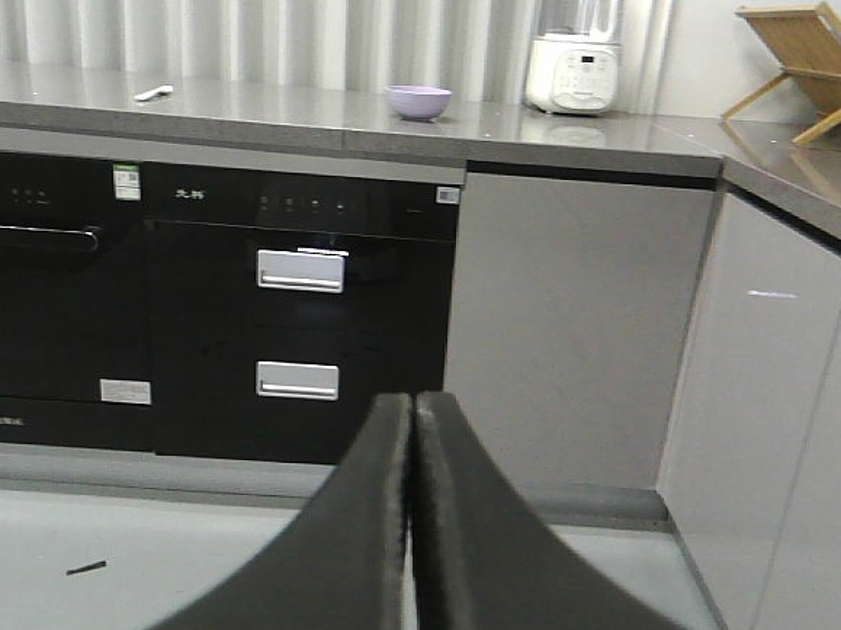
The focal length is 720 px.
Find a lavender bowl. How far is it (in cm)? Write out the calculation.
Location: (417, 102)
Opposite edges: (389, 103), (448, 103)
Size in the image = 448 - 389 = 59 px
Real size ≈ 11.5 cm
Depth = focal length * real size / size in the image = 720 * 11.5 / 59 = 140.3 cm
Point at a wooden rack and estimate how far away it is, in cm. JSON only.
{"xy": [809, 71], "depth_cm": 162.6}
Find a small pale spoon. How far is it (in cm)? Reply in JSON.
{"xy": [153, 93], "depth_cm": 145.3}
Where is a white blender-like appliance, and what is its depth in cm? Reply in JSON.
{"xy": [580, 35], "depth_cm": 170.3}
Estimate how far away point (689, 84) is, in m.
1.880
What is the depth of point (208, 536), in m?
1.469
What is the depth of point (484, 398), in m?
1.485
